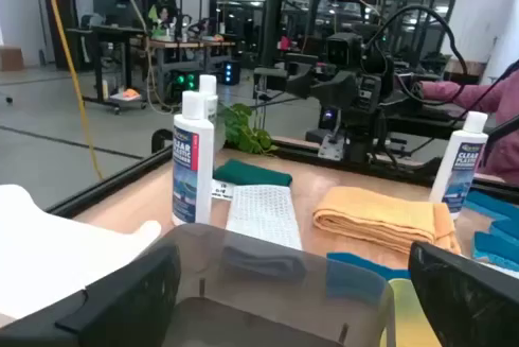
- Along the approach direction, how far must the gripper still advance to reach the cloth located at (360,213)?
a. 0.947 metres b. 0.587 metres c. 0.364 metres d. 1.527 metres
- c. 0.364 metres
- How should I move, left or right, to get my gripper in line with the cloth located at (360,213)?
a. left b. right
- b. right
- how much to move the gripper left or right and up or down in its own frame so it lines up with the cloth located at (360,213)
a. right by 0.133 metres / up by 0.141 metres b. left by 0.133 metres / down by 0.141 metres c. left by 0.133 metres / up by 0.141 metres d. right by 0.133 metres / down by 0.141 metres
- d. right by 0.133 metres / down by 0.141 metres
